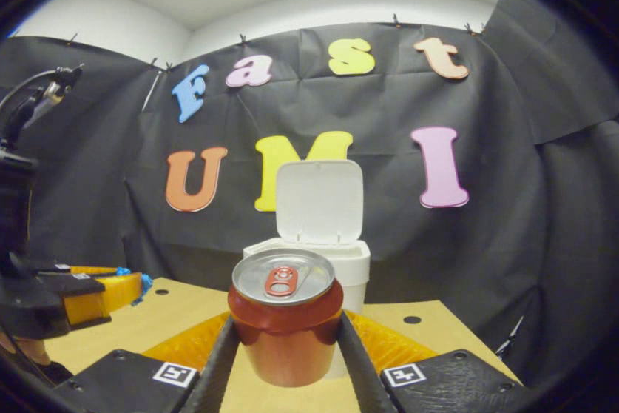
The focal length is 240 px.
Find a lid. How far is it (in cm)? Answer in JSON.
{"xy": [317, 182], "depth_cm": 50.7}
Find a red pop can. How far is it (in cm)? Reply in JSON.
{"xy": [285, 297], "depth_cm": 10.2}
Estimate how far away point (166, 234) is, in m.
0.93
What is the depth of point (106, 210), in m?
0.89
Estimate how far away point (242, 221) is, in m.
0.85
